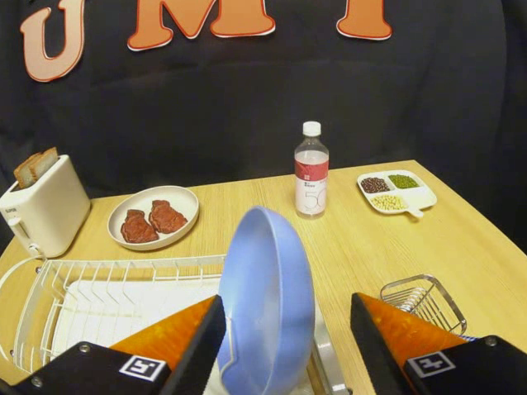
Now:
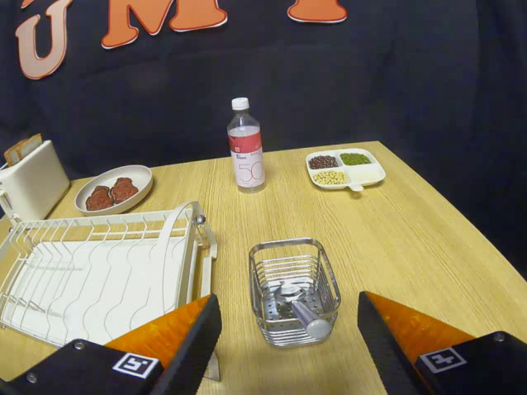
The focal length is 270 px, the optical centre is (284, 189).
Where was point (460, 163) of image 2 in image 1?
[479, 178]
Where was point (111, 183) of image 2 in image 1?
[146, 207]
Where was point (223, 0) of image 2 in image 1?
[271, 6]
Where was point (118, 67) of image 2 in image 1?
[146, 73]
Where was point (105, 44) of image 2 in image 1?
[132, 45]
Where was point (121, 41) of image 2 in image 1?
[152, 43]
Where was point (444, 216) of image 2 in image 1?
[491, 237]
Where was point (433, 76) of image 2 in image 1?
[463, 96]
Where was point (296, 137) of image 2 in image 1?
[337, 156]
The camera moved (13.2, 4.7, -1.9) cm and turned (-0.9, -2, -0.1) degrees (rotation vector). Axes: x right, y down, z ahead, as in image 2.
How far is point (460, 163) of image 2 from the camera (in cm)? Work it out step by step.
In image 1: (479, 178)
Lens distortion: too large to triangulate
Depth by eye ~ 80.9 cm
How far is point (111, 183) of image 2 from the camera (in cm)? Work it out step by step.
In image 1: (146, 207)
Lens distortion: too large to triangulate
Depth by eye ~ 54.3 cm
